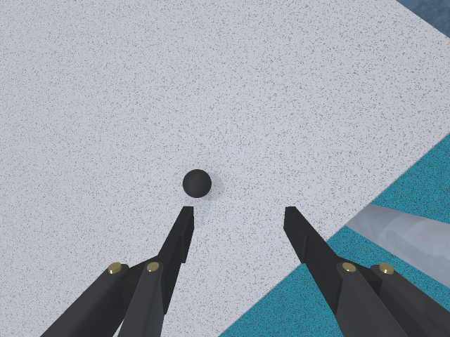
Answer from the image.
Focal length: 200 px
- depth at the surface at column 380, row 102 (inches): 10.0
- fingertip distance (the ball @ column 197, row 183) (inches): 4.8
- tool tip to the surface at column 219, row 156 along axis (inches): 6.1
